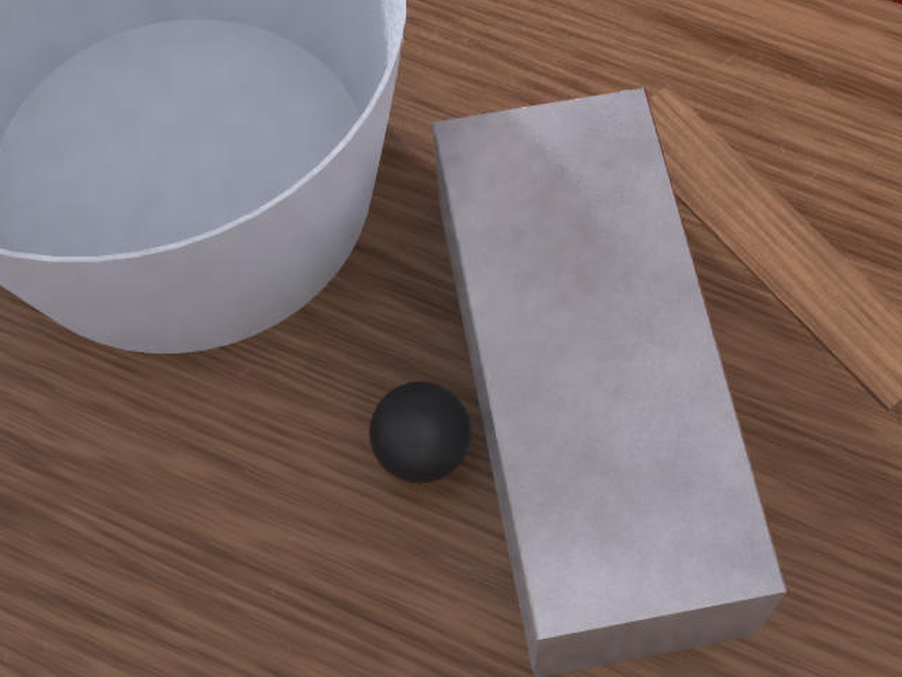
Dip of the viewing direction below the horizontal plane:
65 degrees
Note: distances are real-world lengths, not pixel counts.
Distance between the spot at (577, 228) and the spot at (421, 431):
0.097 m
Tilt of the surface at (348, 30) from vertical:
11 degrees
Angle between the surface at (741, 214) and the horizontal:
0 degrees
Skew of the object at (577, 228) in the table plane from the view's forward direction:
6 degrees
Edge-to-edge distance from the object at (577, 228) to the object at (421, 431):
0.006 m
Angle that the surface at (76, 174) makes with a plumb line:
90 degrees
